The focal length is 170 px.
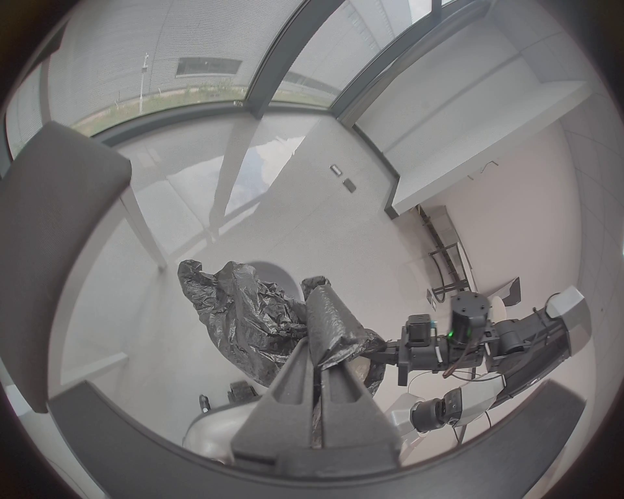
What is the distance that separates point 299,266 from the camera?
2.542 feet

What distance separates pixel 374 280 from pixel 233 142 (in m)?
1.22

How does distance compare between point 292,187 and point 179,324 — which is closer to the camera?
point 179,324

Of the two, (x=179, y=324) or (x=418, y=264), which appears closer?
(x=179, y=324)

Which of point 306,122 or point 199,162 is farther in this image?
point 306,122

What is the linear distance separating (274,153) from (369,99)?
1.80m

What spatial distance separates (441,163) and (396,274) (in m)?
1.27

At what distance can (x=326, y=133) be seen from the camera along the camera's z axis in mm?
1533

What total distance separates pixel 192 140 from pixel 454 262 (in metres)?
3.65

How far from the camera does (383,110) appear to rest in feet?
5.98

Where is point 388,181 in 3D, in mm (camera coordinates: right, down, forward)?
(1057, -972, 2108)

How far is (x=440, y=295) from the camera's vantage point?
184.4cm

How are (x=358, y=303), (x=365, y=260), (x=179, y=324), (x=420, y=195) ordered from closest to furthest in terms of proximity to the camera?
(x=179, y=324) < (x=358, y=303) < (x=365, y=260) < (x=420, y=195)

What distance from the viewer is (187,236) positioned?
0.53m

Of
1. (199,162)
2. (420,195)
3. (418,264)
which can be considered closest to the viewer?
(199,162)

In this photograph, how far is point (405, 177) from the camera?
204.0cm

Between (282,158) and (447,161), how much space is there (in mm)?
1559

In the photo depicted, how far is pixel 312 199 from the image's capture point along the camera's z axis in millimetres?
1004

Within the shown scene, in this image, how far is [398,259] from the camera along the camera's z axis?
4.582 ft

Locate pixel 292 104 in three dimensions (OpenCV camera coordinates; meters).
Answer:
(-0.190, -1.399, 1.278)

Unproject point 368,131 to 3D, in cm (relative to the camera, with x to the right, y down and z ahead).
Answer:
(82.9, -179.8, 211.5)

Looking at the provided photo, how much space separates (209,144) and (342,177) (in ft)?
3.34

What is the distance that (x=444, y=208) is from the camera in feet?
7.02
